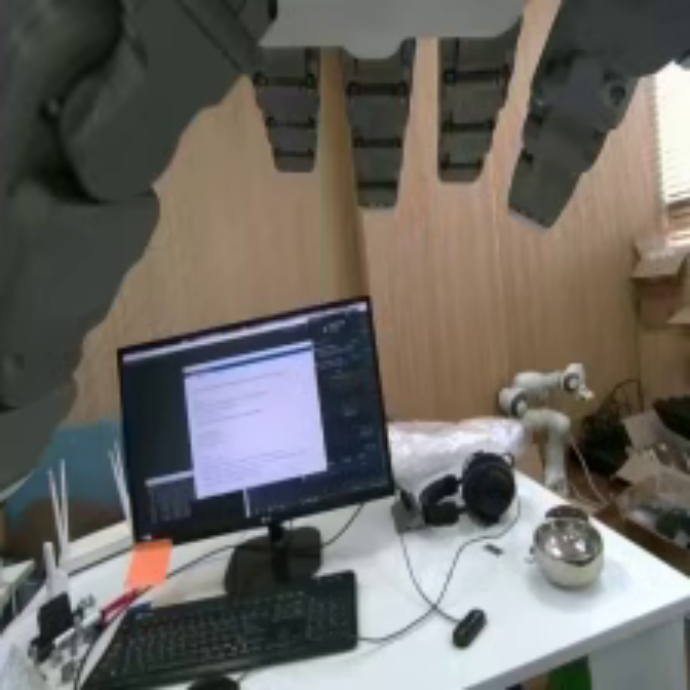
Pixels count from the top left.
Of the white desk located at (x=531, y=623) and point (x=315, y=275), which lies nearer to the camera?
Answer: the white desk located at (x=531, y=623)
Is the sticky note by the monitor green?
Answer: No, it's orange.
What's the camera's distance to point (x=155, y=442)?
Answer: about 88.2 cm
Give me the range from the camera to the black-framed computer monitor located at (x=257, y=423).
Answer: about 89.3 cm
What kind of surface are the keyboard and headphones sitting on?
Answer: A white desk
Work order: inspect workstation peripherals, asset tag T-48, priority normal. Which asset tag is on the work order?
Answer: T-48
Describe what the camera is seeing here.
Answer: Grey robotic fingers hang over a workspace with a monitor, black keyboard, headphones and a shiny metal container, with a small white robot arm and wood-look panels behind.
